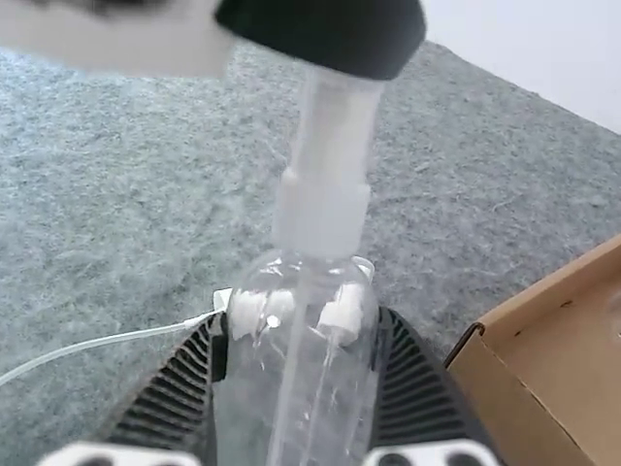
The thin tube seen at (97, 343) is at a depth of 20.9 centimetres.
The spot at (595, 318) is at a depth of 24.6 centimetres.
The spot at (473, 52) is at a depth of 44.7 centimetres.
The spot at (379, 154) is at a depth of 33.1 centimetres.
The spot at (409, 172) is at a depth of 32.0 centimetres.
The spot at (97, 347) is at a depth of 20.8 centimetres.
